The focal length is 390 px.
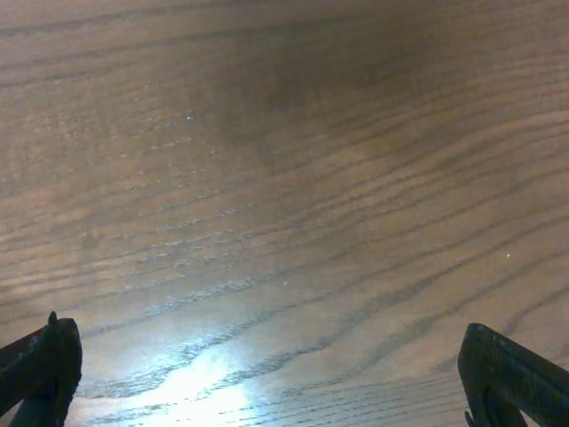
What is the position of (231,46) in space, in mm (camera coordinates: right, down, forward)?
(-28, -89, 203)

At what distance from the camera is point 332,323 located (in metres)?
0.206

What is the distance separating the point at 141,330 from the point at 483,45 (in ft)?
0.772

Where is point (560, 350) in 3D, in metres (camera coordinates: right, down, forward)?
(0.143, 0.071, 0.204)

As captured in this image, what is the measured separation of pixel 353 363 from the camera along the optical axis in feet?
0.677

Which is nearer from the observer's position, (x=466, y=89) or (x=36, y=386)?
(x=36, y=386)

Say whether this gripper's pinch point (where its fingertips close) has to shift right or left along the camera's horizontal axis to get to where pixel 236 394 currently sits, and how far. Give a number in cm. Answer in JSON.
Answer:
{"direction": "left", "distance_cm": 2.2}

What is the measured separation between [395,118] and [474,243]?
77mm

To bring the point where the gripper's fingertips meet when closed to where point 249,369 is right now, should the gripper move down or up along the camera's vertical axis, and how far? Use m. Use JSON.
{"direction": "down", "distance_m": 0.050}

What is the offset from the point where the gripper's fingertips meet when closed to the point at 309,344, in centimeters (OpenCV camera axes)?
(1.7, 3.6, 11.2)

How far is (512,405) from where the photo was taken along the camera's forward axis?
0.082 m

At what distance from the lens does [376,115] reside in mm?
202

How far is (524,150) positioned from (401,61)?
0.078 m

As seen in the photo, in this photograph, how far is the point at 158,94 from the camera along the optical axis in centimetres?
20.5

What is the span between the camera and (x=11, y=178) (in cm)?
20.8

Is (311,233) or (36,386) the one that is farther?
(311,233)

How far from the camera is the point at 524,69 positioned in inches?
7.87

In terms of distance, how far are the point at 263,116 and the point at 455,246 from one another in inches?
4.77

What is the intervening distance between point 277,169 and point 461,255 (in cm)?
10.6

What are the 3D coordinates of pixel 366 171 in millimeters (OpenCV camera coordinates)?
(43, -22, 203)

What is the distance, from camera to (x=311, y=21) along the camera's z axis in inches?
7.94

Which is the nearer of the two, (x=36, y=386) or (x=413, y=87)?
(x=36, y=386)

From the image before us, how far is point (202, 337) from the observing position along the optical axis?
0.682ft

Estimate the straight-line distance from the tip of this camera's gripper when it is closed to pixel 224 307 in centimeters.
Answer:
11.7

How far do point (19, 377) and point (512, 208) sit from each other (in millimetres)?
216
